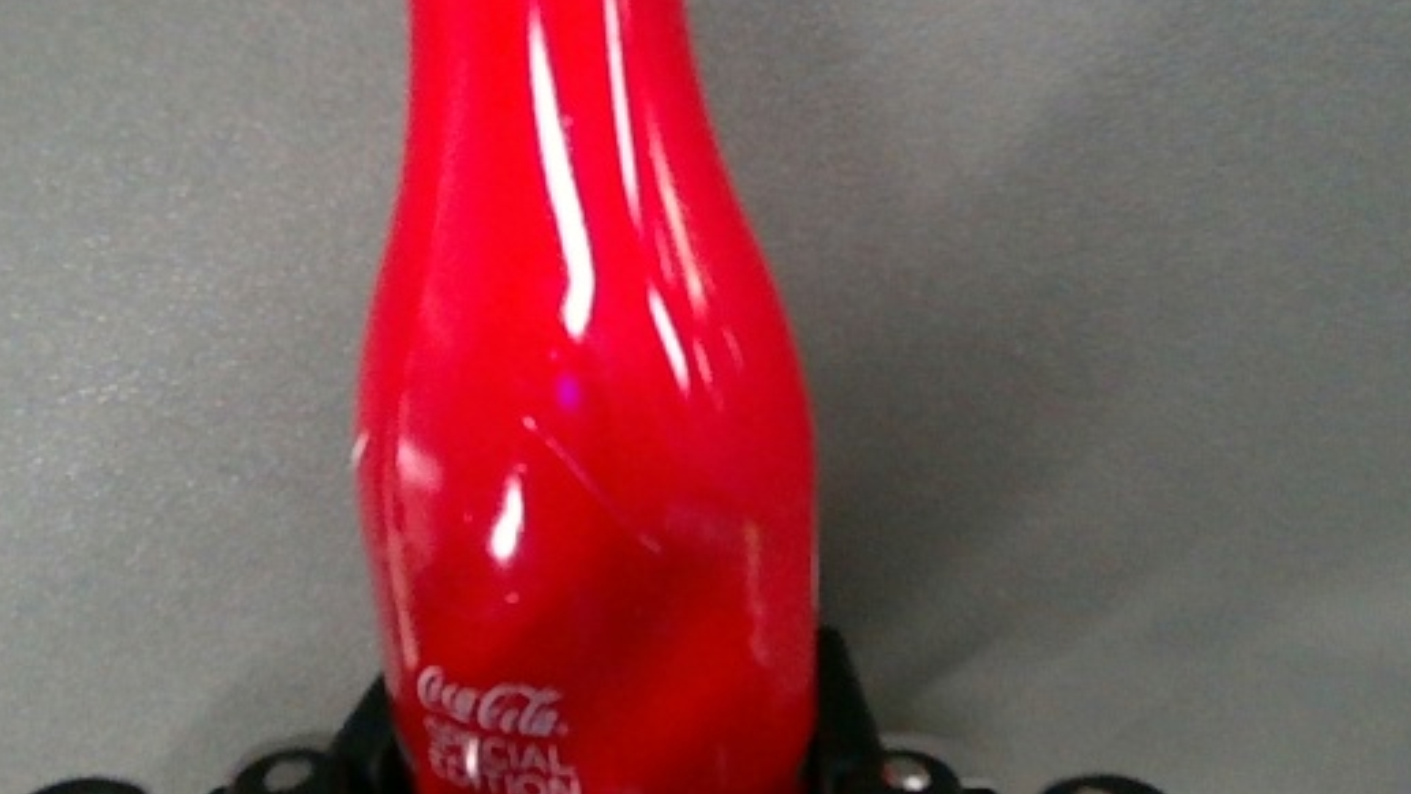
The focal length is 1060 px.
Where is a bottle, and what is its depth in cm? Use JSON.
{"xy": [585, 424], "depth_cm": 9.8}
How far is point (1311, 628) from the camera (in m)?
0.152
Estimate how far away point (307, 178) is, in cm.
13.8
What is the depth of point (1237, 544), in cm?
14.8
